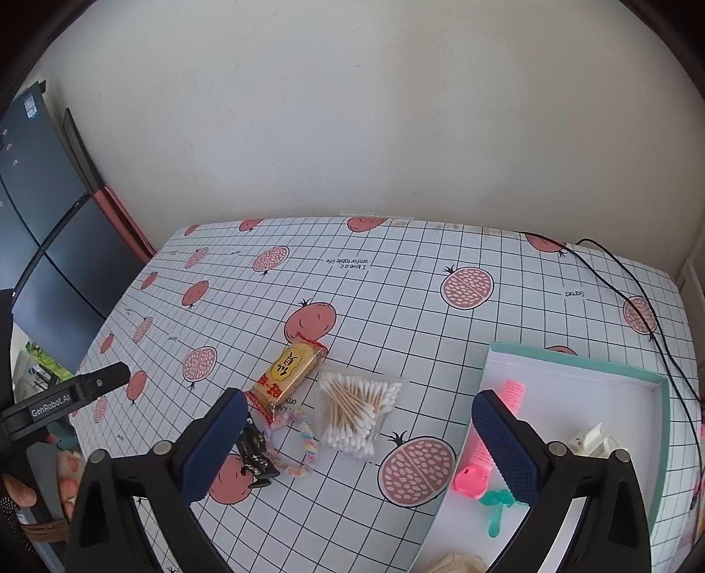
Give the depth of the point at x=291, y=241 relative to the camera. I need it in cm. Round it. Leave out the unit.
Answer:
49
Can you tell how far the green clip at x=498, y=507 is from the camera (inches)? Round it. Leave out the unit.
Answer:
6
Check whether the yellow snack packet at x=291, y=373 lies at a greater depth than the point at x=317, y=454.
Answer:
Yep.
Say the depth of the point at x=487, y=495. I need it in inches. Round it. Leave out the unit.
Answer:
7
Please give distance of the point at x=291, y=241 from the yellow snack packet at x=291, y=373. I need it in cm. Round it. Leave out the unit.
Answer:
29
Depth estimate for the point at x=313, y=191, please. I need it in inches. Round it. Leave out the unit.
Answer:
20
